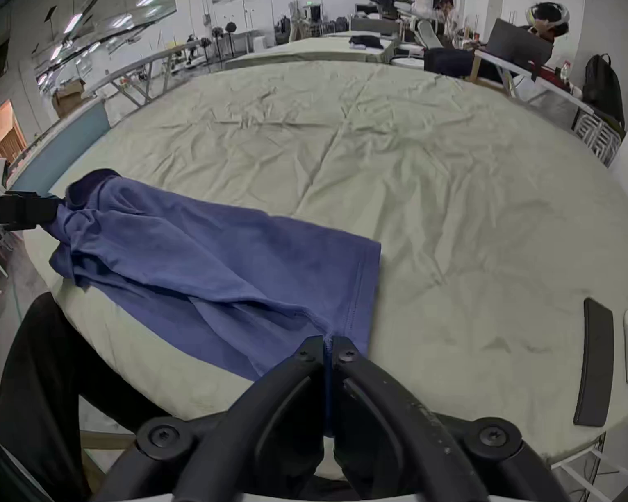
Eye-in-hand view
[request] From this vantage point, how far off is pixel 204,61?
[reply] roughly 190.4 inches
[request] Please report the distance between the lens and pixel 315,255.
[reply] roughly 8.3 inches
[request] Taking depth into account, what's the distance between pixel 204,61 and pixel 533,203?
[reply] roughly 315.7 inches
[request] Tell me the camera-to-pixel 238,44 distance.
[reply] roughly 182.3 inches
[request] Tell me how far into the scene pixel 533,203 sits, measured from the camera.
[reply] roughly 9.5 inches
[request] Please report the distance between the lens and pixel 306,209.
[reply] roughly 10.3 inches
